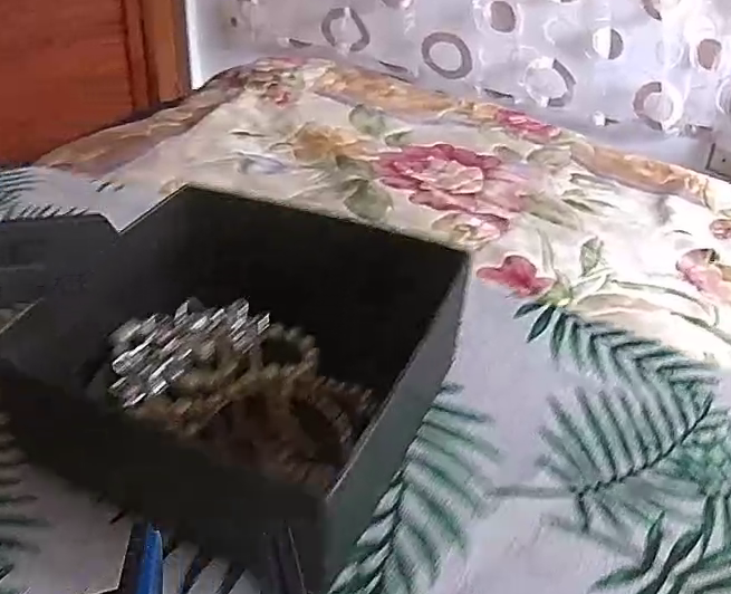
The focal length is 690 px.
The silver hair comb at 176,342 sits 25.5 cm from the camera.
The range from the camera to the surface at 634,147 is 194.4 cm.
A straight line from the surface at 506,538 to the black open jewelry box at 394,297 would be 10.1 cm long.
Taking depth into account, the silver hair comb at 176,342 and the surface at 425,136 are 107.2 cm apart.
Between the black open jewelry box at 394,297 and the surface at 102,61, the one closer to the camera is the black open jewelry box at 394,297.
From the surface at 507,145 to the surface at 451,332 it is 108.4 cm.
